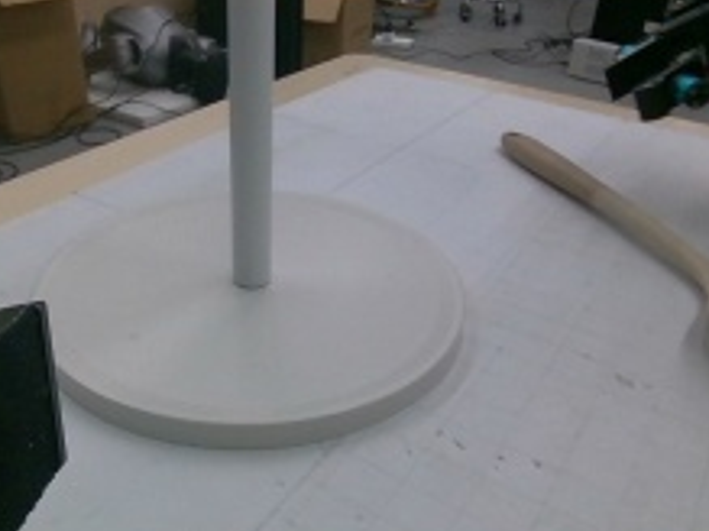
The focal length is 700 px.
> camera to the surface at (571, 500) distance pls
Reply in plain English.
The camera is 9.9 inches from the surface at (571, 500).
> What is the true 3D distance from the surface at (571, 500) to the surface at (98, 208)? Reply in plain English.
~12.7 inches
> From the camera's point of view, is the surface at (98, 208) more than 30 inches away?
nope
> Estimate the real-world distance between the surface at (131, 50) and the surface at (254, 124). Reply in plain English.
About 95.3 inches.
